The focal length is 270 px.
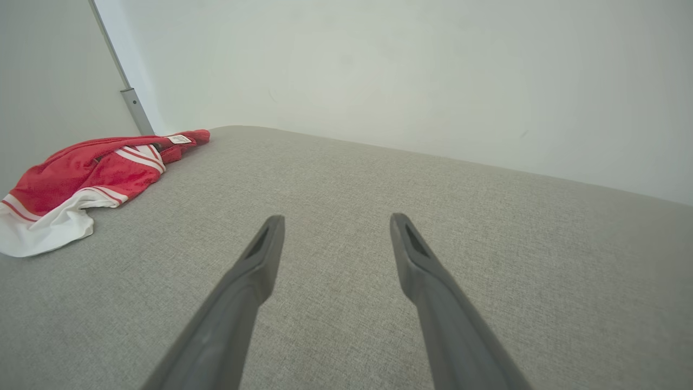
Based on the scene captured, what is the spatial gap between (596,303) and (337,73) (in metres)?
0.537

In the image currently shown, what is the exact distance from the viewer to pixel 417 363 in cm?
14.7

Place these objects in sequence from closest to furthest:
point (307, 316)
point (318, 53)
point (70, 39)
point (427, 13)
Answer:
1. point (307, 316)
2. point (427, 13)
3. point (318, 53)
4. point (70, 39)

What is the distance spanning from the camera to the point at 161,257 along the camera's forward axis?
232mm

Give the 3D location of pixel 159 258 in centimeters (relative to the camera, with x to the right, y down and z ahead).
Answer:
(-16.3, 5.6, 23.2)

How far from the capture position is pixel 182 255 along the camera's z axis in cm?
23.1

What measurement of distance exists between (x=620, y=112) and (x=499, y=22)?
0.218m

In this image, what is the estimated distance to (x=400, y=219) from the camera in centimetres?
10.0

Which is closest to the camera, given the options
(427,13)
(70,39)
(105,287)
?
(105,287)

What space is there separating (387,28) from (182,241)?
1.522 feet

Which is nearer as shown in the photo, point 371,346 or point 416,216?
point 371,346

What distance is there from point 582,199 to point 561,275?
13.7 cm

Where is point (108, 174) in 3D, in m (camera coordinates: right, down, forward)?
(-0.296, -0.025, 0.325)

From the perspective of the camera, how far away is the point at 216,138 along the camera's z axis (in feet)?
1.544

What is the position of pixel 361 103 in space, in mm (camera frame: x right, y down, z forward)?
(36, -191, 559)

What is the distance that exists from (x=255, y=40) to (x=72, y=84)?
0.611 m

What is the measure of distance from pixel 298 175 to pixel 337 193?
0.066 metres

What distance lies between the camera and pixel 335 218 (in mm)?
252

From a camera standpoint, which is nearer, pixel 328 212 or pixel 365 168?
pixel 328 212

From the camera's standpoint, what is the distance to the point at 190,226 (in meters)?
0.261

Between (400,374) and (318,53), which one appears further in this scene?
(318,53)

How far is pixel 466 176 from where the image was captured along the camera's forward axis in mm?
317

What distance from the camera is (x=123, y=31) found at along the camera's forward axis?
2.556 ft
